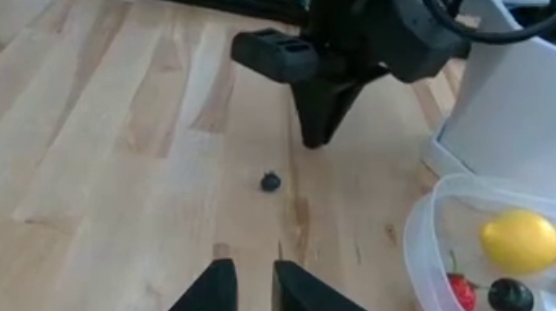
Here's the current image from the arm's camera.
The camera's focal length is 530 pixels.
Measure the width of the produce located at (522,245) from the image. about 1.8 inches
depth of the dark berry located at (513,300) about 12.6 inches
